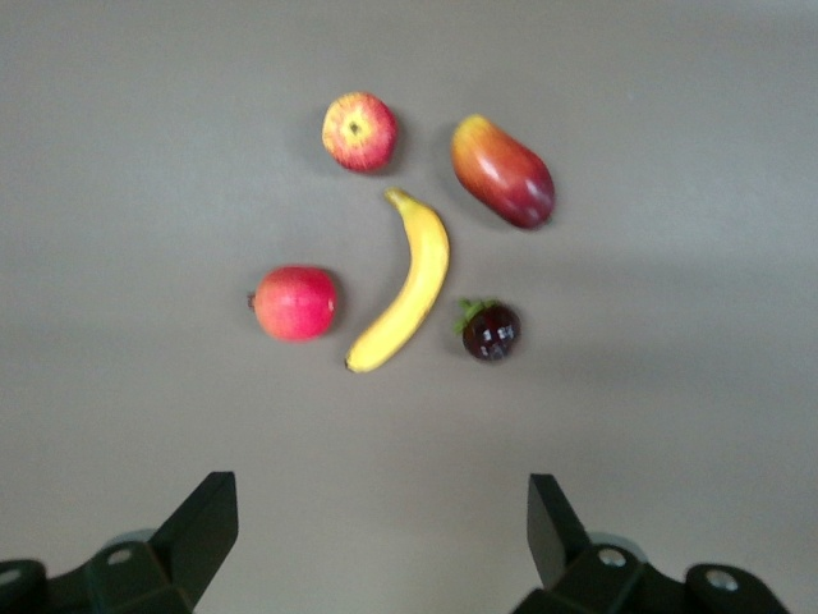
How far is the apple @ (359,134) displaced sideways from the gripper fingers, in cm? Left by 3.8 cm.
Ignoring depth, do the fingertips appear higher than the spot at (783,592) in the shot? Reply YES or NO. YES.
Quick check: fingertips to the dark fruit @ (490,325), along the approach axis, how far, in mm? Approx. 319 mm.
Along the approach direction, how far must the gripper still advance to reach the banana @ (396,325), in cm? Approx. 33.3 cm.
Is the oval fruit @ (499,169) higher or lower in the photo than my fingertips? Higher.
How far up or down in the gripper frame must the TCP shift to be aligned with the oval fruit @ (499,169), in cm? Up by 16.6 cm.
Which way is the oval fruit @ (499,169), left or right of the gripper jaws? Right.
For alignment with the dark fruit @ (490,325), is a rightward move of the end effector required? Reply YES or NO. YES.
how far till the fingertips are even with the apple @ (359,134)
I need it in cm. Approx. 29.6 cm.
